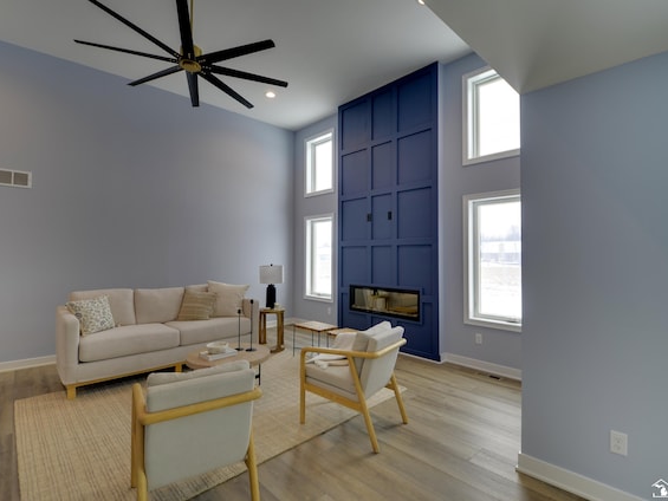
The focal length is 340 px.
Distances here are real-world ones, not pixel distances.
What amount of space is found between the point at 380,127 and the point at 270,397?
4.20m

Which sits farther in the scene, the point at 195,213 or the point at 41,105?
the point at 195,213

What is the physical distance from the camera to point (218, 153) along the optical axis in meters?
5.84

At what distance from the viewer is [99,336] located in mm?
3389

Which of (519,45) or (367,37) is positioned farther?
(367,37)

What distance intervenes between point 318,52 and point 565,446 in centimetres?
459

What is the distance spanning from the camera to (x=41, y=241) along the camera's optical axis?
412 centimetres

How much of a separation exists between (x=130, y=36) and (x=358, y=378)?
14.6 ft

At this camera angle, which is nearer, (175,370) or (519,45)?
(519,45)

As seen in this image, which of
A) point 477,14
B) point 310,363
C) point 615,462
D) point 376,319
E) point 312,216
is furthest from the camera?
point 312,216

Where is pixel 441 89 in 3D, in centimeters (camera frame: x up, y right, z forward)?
(220, 146, 466)

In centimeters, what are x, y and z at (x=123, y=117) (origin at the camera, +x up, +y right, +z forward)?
(194, -307, 478)

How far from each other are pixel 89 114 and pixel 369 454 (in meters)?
5.32

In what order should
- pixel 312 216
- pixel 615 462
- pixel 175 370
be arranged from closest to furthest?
pixel 615 462 < pixel 175 370 < pixel 312 216

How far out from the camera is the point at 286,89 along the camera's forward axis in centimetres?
521

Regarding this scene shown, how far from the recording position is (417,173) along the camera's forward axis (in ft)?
15.9

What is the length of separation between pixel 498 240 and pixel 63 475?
4587mm

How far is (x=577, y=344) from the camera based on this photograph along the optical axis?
2071mm

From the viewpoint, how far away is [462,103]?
4465 mm

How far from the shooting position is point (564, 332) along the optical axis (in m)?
2.12

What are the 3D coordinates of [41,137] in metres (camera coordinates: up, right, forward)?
(1.44, -3.72, 4.13)

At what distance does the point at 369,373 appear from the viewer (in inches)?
97.7

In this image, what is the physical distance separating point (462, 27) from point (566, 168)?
42.4 inches
